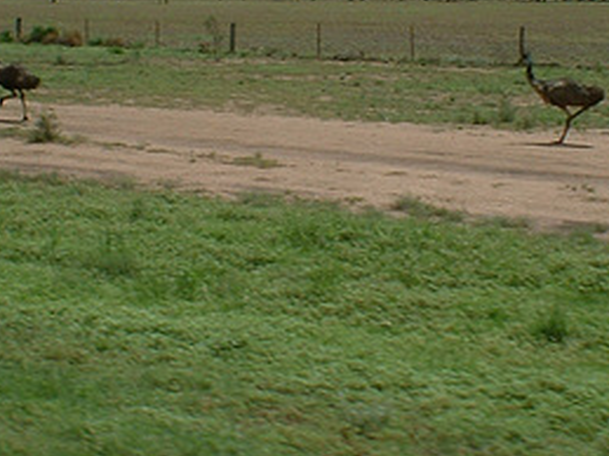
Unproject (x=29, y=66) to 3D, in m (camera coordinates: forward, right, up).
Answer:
(36.62, -8.23, 4.83)

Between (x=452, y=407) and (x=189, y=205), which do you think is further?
(x=189, y=205)

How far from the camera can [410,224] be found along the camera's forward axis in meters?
11.9

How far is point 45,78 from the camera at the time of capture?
107 ft

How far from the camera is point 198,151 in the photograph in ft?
61.0

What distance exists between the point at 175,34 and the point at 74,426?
66.4m

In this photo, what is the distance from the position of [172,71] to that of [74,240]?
2436cm

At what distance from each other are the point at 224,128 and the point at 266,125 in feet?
2.78

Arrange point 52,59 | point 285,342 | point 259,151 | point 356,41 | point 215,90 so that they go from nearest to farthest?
point 285,342
point 259,151
point 215,90
point 52,59
point 356,41

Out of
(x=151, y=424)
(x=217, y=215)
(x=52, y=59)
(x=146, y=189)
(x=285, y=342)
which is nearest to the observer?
(x=151, y=424)

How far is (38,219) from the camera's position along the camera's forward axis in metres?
12.4

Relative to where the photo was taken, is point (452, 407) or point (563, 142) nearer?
point (452, 407)

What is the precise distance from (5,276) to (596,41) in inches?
2443

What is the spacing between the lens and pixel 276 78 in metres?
33.3

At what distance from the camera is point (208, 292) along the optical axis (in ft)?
31.7

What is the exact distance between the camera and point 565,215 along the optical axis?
1336 centimetres

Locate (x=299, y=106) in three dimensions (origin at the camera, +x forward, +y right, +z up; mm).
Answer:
(25656, -99, 2550)

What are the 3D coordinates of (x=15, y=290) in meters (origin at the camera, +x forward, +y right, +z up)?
(9.67, -2.24, -0.47)

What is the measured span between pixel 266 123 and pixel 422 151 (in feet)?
14.8

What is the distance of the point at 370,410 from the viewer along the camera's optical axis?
6908 mm

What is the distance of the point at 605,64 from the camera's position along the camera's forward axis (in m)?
43.3

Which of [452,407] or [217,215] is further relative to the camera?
[217,215]

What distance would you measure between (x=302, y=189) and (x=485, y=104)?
12592mm
